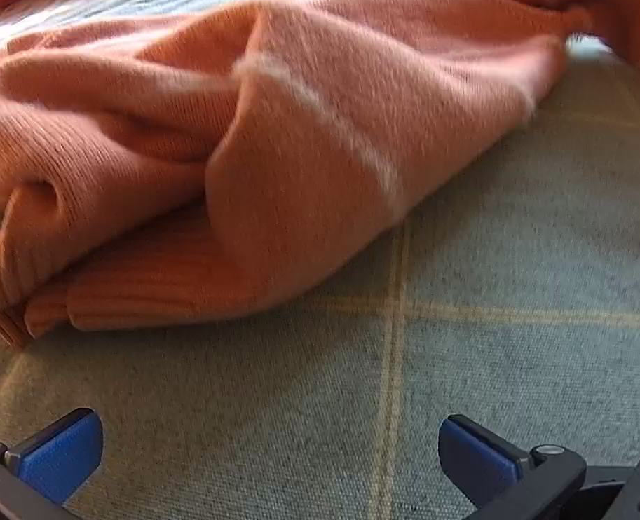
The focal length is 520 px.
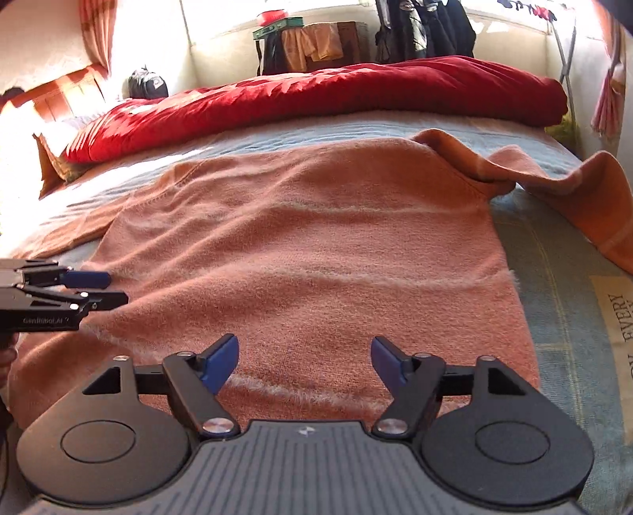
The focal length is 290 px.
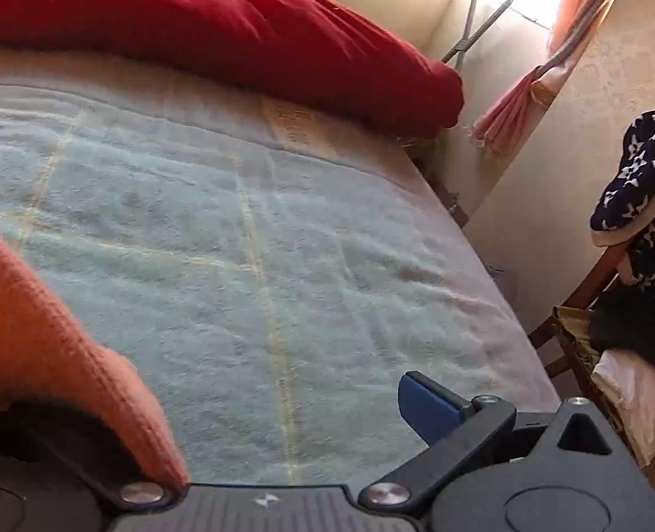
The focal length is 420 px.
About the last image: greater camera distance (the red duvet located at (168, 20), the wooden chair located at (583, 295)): wooden chair
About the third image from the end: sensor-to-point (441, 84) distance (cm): 19.8
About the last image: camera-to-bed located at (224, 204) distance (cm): 31.7
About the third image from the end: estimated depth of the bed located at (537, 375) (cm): 18.1
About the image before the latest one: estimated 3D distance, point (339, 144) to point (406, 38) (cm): 127.9
